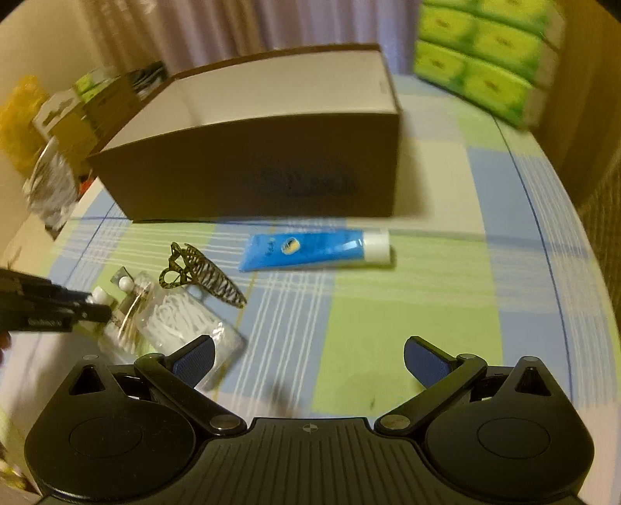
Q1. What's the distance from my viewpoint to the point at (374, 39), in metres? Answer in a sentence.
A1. From where the picture was taken, the point at (374, 39) is about 1.017 meters away.

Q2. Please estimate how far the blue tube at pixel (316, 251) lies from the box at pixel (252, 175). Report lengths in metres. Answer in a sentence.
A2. In the real scene, the blue tube at pixel (316, 251) and the box at pixel (252, 175) are separated by 0.092 meters, point to point.

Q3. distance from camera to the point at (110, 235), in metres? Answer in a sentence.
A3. The point at (110, 235) lies at roughly 0.343 meters from the camera.

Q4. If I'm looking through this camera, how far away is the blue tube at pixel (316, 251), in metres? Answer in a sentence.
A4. Measured from the camera, the blue tube at pixel (316, 251) is 0.255 meters away.

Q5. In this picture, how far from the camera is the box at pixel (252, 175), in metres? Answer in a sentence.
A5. The range from the camera to the box at pixel (252, 175) is 0.257 meters.

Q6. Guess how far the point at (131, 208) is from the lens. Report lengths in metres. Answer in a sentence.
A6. Measured from the camera, the point at (131, 208) is 0.320 meters away.

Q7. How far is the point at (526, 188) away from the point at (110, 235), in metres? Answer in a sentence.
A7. Measured point to point, the point at (526, 188) and the point at (110, 235) are 0.569 meters apart.

